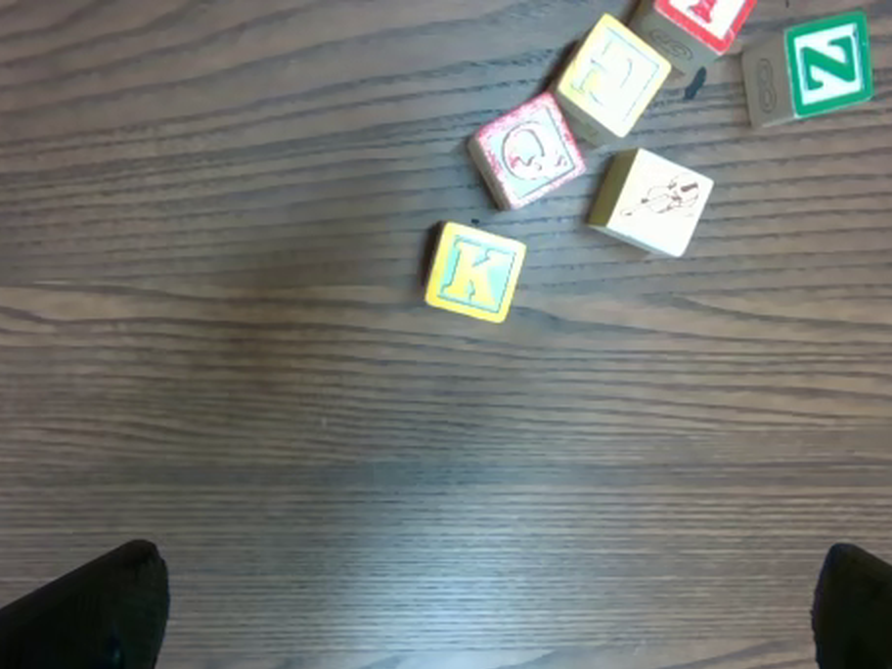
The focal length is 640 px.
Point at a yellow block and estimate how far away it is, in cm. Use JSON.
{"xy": [476, 265], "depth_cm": 22.2}
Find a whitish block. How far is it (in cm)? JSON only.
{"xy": [656, 194], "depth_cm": 22.3}
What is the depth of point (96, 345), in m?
0.24
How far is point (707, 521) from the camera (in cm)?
28.6
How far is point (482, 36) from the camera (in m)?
0.23
